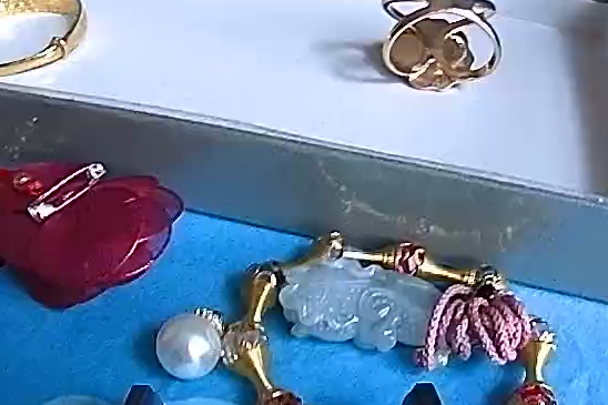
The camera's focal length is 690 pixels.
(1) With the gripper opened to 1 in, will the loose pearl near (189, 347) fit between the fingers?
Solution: Yes
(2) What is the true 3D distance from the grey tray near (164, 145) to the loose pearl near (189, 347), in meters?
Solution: Approximately 0.055 m
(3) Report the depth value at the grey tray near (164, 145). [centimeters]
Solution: Approximately 16.9 cm
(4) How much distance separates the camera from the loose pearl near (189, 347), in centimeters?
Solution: Approximately 14.1 cm
